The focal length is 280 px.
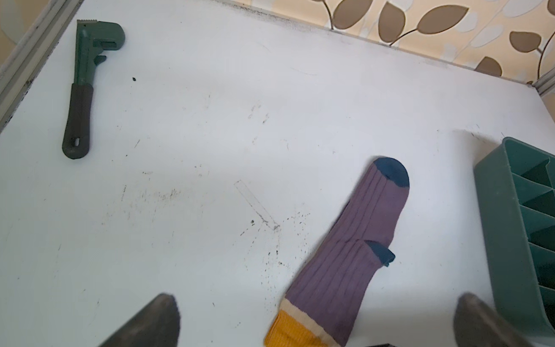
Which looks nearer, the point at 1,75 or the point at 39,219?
the point at 39,219

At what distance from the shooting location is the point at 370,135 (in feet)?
1.66

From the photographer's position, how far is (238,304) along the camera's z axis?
0.35 metres

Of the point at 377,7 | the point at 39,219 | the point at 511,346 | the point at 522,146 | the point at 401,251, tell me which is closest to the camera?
the point at 511,346

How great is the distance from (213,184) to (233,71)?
20.8cm

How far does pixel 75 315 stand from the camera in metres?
0.33

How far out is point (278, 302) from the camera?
0.36 meters

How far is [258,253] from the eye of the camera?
1.257ft

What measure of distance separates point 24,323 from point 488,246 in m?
0.61

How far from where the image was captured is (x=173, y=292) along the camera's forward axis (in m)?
0.35

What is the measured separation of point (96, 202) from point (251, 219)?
0.18 metres

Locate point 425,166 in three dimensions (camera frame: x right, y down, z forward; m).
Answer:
(0.284, -0.012, 0.502)

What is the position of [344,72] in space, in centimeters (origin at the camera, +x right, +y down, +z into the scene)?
(14.3, -19.8, 56.8)

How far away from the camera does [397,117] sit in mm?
542

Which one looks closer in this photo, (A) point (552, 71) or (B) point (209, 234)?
(B) point (209, 234)

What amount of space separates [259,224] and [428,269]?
26.6 centimetres

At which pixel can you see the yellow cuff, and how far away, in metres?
(295, 344), 0.342 metres

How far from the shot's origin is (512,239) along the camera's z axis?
40.0 centimetres
